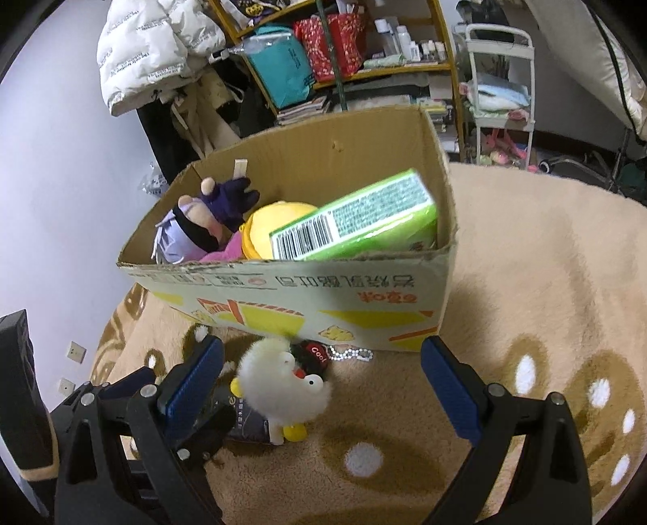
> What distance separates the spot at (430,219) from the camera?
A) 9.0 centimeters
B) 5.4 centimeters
A)
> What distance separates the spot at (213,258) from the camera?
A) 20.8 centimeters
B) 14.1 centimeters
A)
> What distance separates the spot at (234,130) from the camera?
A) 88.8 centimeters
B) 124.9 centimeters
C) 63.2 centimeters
A)
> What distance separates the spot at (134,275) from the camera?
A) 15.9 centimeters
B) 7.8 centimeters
A)
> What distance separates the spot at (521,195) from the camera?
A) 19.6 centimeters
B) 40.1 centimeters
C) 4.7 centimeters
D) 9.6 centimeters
A)
